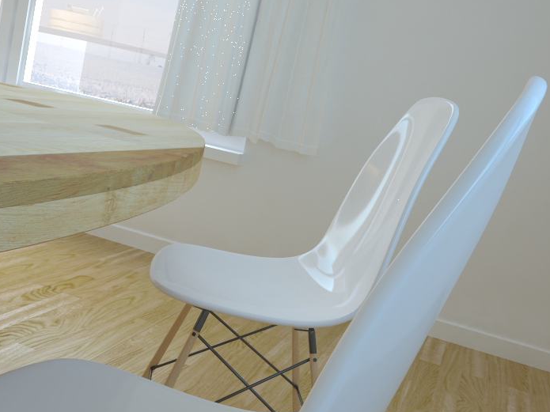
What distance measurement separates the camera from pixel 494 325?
281cm

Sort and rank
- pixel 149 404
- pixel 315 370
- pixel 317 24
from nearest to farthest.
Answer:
pixel 149 404 < pixel 315 370 < pixel 317 24

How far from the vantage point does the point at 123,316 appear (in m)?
2.38

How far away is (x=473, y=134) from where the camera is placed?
276 centimetres

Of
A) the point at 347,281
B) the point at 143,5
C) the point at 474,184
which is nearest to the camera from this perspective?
the point at 474,184

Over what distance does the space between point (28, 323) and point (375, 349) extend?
6.36 feet

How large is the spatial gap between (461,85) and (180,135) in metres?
1.69

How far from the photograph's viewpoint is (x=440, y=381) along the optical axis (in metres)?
2.42

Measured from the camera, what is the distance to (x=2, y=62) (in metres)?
3.48

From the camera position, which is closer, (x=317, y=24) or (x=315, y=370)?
(x=315, y=370)

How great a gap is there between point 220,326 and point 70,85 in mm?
1599

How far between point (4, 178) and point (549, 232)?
8.05 feet

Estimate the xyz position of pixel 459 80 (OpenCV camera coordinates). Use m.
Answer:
(0.73, -0.50, 2.76)

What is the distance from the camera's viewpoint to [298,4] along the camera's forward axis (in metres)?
2.83

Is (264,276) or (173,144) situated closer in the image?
(173,144)

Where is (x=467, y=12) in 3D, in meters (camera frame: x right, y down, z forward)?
(0.75, -0.76, 2.72)

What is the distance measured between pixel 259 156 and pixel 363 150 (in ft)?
1.49

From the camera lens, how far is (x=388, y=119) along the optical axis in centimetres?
286

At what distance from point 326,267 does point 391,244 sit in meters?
0.34

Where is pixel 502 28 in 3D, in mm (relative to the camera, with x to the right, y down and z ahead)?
(877, -683, 2687)

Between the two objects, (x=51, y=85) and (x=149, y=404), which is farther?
(x=51, y=85)

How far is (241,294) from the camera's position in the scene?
1.39 metres

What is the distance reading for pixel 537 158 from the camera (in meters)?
2.70
